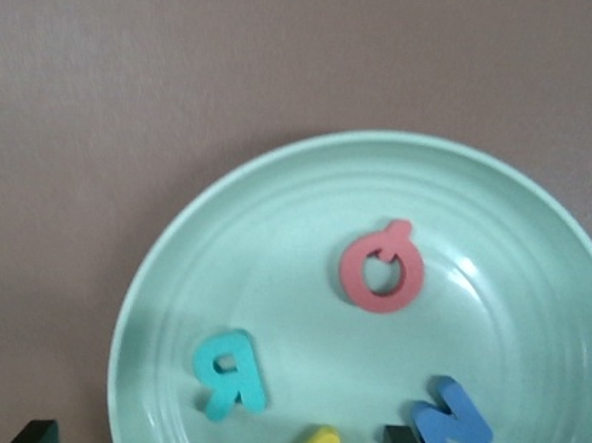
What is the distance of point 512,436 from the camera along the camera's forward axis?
0.234 m

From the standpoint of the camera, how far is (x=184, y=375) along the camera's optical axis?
22.2 centimetres

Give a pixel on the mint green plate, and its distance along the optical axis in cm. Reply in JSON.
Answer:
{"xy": [224, 251], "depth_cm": 21.9}

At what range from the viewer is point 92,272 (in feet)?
0.738

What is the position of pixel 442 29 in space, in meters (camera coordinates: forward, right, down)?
(0.229, 0.059, -0.077)

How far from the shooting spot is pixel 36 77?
218 mm

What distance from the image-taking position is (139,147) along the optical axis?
0.732 ft

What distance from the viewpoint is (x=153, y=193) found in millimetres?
225

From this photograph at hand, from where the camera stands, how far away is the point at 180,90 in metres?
0.223

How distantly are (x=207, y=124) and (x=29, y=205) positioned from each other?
3.19 inches

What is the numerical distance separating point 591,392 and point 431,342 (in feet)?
0.207

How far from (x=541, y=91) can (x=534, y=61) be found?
0.041 feet

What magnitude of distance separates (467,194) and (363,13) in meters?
0.083

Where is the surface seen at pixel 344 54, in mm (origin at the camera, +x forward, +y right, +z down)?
(227, 19, -67)

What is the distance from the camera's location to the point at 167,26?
0.221m
